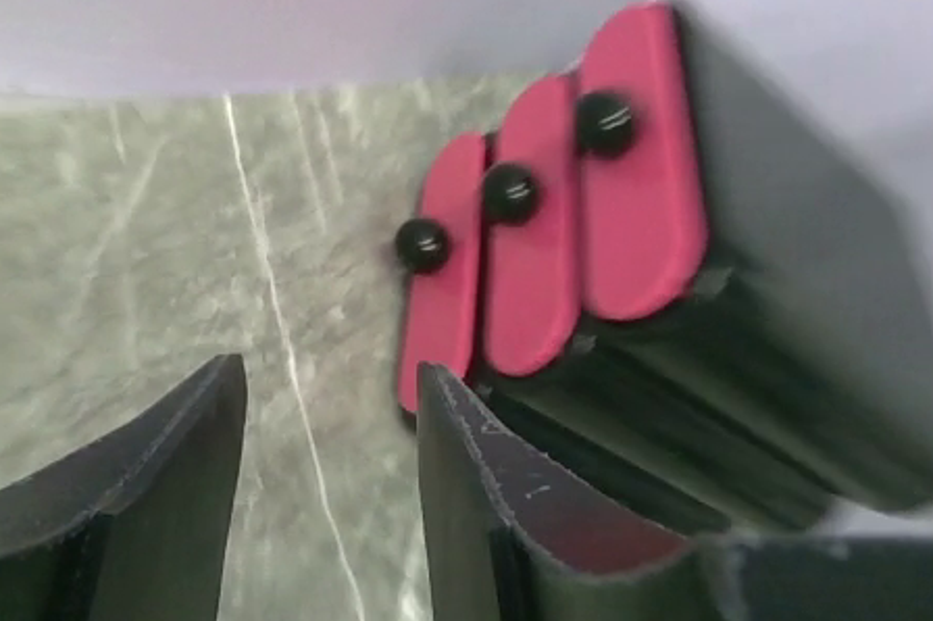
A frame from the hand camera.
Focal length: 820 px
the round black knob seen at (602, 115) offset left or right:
0.10m right
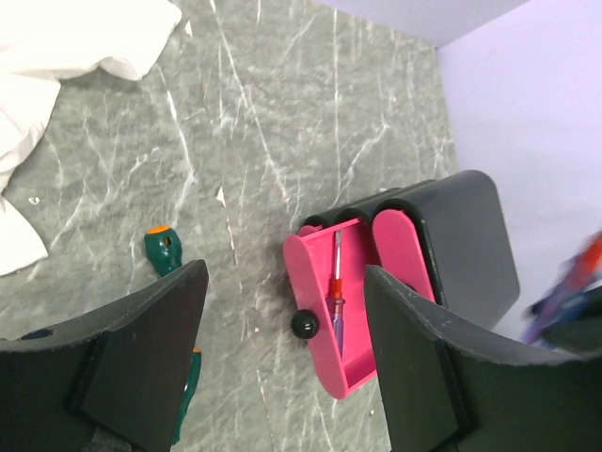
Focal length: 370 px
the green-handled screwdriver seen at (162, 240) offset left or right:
0.12m left
